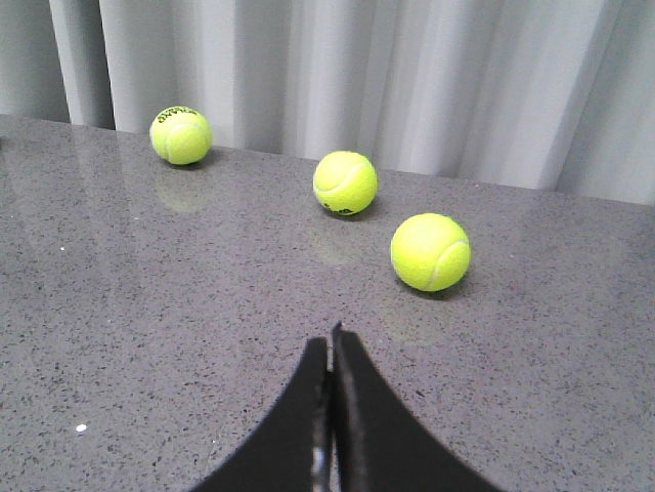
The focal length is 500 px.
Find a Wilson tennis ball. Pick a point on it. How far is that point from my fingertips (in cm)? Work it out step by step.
Where the fingertips would meet: pixel (337, 372), depth ≈ 11.7 cm
Wilson tennis ball: pixel (344, 174), depth ≈ 50.5 cm
Forward = object depth - fingertip depth = 50.5 - 11.7 = 38.8 cm
Right of the fingertips ≈ 1.7 cm
Down from the fingertips ≈ -9.1 cm
Straight-line distance = √(forward² + right² + down²) = √(38.8² + 1.7² + (-9.1)²) = 39.9 cm
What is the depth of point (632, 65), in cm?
58.4
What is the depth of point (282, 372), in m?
0.347
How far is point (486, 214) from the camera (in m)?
0.572
